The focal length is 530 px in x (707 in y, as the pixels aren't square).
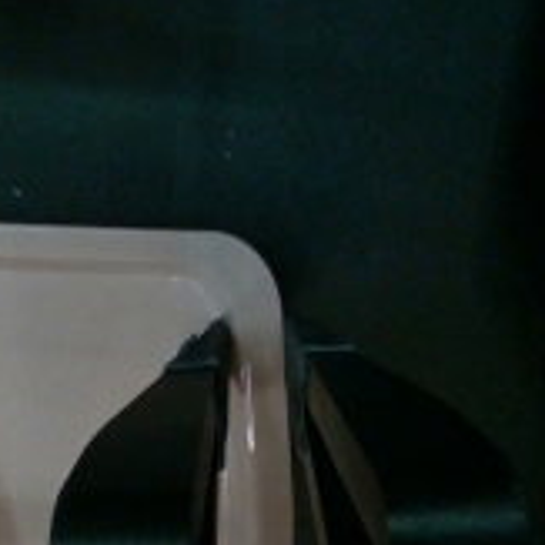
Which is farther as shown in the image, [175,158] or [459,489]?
[175,158]

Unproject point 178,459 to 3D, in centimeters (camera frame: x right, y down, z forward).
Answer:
(-1.4, 2.2, 8.0)

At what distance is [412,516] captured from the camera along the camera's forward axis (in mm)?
73

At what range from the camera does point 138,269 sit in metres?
0.143

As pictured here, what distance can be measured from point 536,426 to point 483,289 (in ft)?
0.129

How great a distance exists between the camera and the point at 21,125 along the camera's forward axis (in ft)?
0.434

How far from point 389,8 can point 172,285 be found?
7.8 cm

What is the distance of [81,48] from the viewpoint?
0.129m

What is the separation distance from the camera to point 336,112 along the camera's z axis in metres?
0.138

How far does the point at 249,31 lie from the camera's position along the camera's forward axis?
131 mm

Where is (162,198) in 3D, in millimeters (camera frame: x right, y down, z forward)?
(-30, -15, 140)

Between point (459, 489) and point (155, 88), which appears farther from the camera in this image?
point (155, 88)

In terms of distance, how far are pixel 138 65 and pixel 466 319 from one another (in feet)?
0.345

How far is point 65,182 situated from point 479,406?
13.0 centimetres

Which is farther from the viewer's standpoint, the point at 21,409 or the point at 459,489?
the point at 21,409

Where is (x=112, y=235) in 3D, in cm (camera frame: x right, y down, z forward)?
(-4.4, -0.8, 14.1)

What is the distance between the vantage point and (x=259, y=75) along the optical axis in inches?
5.28

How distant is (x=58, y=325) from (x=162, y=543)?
90mm

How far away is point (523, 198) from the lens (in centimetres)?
14.8

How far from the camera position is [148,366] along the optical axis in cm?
14.8

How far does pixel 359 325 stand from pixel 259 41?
65 millimetres
